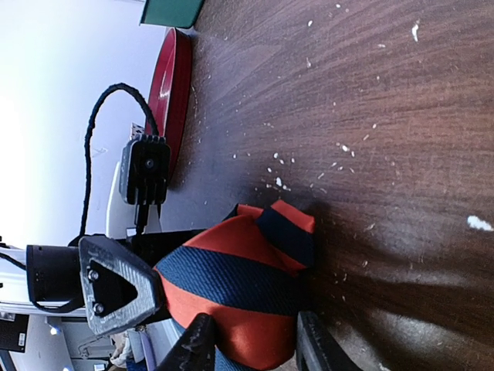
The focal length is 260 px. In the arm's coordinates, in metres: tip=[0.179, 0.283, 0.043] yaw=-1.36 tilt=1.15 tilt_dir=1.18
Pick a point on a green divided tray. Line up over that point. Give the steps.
Green divided tray: at (172, 13)
Going straight down, the gripper lands at: (254, 324)
Error right in the image ≈ -0.211 m
Error up in the image ≈ 0.330 m
Image right, in the arm's axes = (cos(yaw), sin(yaw)) = (cos(-1.36), sin(-1.36)) = (0.209, -0.978)
Image up, in the arm's axes = (-sin(yaw), cos(yaw)) = (0.978, 0.209)
Move = error right · image right + error up · image up = -0.211 · (0.209, -0.978) + 0.330 · (0.978, 0.209) = (0.279, 0.275) m
Target = tip + move = (0.179, 0.283) + (0.279, 0.275) = (0.458, 0.558) m
Length of the move = √(0.279² + 0.275²) = 0.392 m
Lined up to begin with (within 0.02 m)? 0.392 ≥ 0.02, so no
